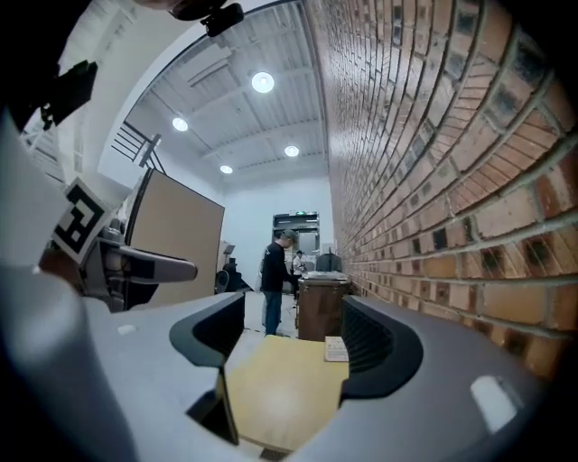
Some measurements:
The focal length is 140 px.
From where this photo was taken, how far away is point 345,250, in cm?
I'd say 184.4 cm.

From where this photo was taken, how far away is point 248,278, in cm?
Estimated at 525.1 cm.

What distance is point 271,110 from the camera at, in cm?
The depth is 346.8 cm.

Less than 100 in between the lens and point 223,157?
No

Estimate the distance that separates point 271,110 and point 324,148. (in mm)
About 2243 mm, straight-line.

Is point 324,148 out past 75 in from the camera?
Yes

